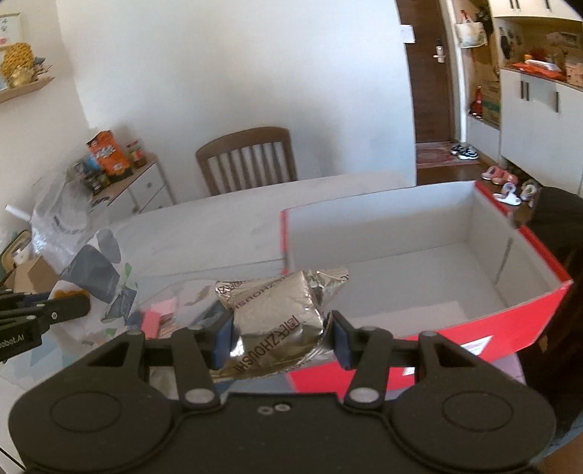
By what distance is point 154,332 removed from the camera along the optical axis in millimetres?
340

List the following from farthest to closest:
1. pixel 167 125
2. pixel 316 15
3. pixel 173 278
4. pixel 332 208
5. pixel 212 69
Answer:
1. pixel 167 125
2. pixel 212 69
3. pixel 316 15
4. pixel 173 278
5. pixel 332 208

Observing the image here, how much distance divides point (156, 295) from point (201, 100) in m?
1.032

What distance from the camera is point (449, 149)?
8.266ft

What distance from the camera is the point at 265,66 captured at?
105.5 cm

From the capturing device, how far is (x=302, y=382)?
0.709 feet

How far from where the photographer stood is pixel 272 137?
119.6 centimetres

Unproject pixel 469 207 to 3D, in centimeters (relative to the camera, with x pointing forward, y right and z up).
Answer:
(34.6, 25.9, 4.6)

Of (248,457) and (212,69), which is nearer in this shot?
(248,457)

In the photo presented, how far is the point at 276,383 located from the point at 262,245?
0.276m

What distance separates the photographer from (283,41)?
3.227ft

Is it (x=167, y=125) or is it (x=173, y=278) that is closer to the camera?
(x=173, y=278)

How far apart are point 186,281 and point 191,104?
1.025 meters

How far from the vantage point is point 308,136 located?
4.084 feet

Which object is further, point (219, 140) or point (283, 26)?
point (219, 140)

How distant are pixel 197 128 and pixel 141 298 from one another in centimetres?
102.1

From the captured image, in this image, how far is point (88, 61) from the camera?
93.5cm

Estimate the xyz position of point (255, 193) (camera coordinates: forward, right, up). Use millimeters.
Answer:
(678, -88, 108)

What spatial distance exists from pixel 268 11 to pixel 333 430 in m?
1.317

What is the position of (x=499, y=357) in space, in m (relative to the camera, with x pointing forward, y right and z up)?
(0.218, 0.228, -0.126)

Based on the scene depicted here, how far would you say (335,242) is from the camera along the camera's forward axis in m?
0.383

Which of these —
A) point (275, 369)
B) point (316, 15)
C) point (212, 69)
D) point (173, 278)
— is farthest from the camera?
point (212, 69)

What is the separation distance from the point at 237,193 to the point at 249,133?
0.621 meters
